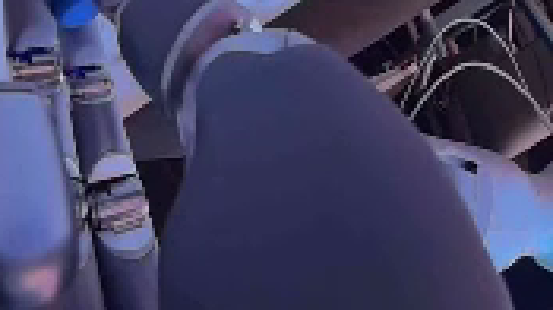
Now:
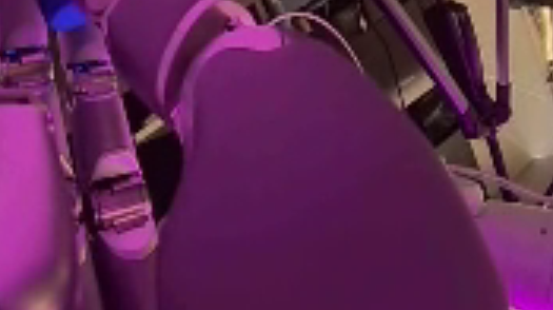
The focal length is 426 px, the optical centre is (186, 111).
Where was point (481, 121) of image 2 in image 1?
out of view
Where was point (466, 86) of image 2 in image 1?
out of view
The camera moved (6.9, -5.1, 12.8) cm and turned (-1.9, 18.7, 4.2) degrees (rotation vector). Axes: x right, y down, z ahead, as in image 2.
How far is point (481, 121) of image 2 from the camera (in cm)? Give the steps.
In image 1: out of view, so can't triangulate
Estimated depth ≈ 58.7 cm
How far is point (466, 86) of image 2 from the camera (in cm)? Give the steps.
In image 1: out of view, so can't triangulate
Estimated depth ≈ 59.7 cm
